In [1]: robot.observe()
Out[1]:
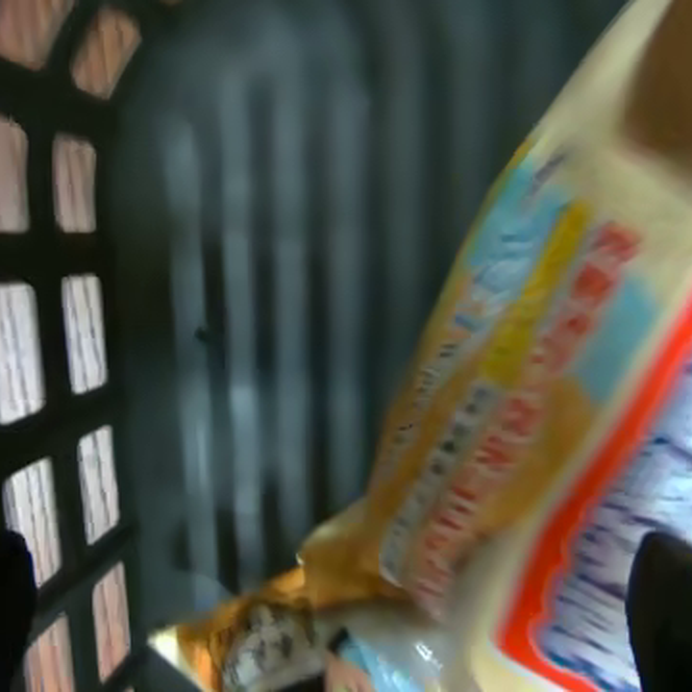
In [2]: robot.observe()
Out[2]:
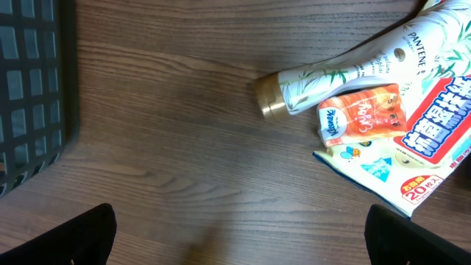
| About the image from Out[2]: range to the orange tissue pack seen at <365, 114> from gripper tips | 194 millimeters |
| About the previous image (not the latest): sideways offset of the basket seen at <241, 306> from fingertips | Left: 19 millimeters |
